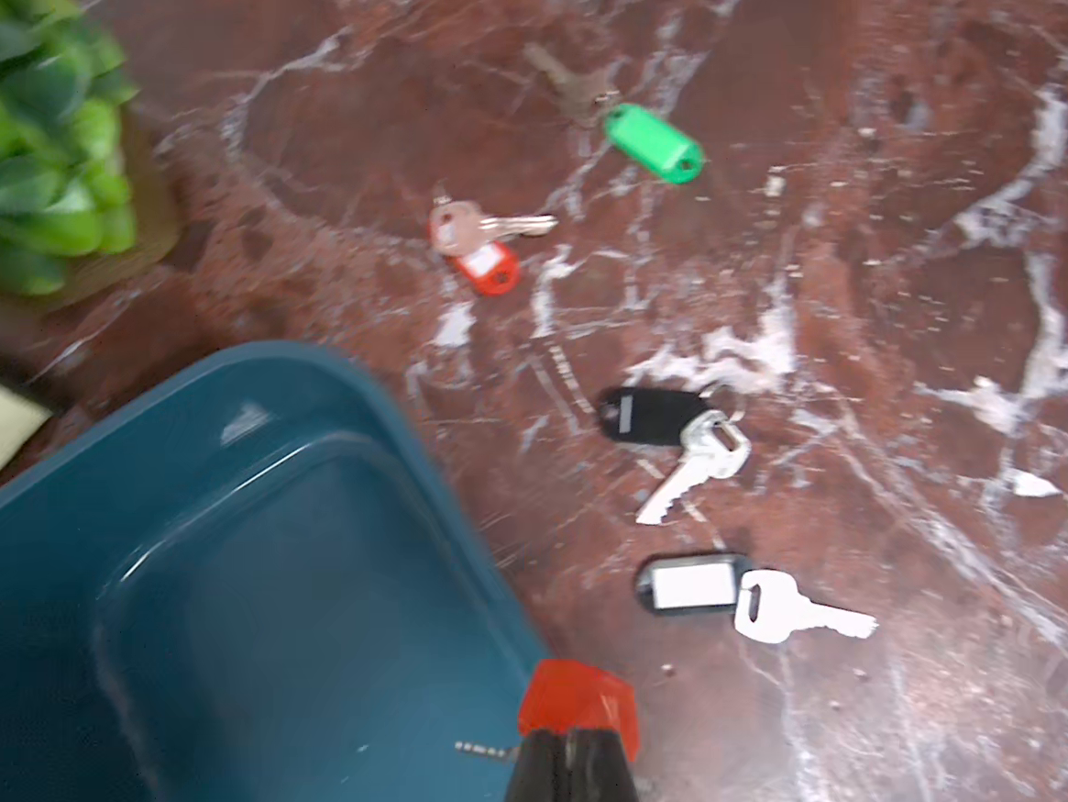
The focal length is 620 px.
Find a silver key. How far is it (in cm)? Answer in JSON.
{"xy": [713, 441], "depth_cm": 25.5}
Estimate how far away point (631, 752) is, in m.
0.113
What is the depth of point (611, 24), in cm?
30.2
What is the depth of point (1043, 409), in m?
0.259
